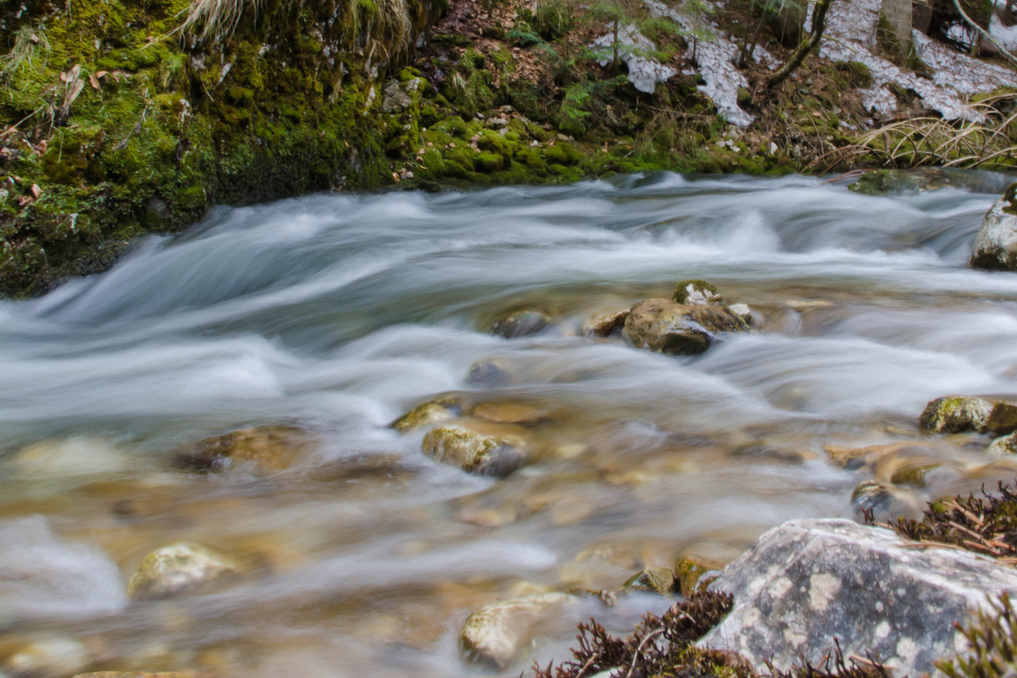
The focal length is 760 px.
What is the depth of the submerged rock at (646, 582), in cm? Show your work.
Endpoints: (623, 583), (677, 589)
Physical size ≈ 14.4 cm
Size in the image = sqrt((677 - 623)^2 + (589 - 583)^2) = 54 px
Depth = focal length * physical size / size in the image = 760 * 14.4 / 54 = 202.7 cm
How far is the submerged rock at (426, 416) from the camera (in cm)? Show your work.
Endpoints: (390, 425), (462, 403)
Physical size ≈ 33.8 cm
Size in the image = sqrt((462 - 390)^2 + (425 - 403)^2) = 75 px
Depth = focal length * physical size / size in the image = 760 * 33.8 / 75 = 342.5 cm
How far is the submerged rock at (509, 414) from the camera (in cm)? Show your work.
Endpoints: (471, 409), (548, 415)
Physical size ≈ 34.2 cm
Size in the image = sqrt((548 - 471)^2 + (415 - 409)^2) = 77 px
Depth = focal length * physical size / size in the image = 760 * 34.2 / 77 = 337.6 cm
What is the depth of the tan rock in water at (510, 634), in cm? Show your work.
Endpoints: (484, 662), (561, 592)
Physical size ≈ 25.6 cm
Size in the image = sqrt((561 - 484)^2 + (662 - 592)^2) = 104 px
Depth = focal length * physical size / size in the image = 760 * 25.6 / 104 = 187.1 cm
